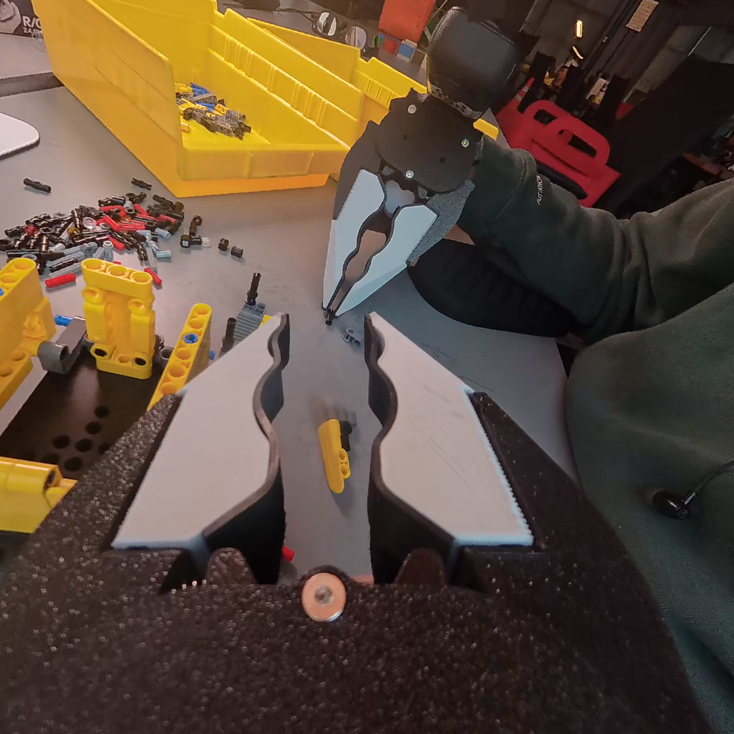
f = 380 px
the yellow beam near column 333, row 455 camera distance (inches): 7.8
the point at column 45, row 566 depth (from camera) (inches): 2.2
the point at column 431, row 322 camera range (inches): 13.3
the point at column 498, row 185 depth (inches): 13.5
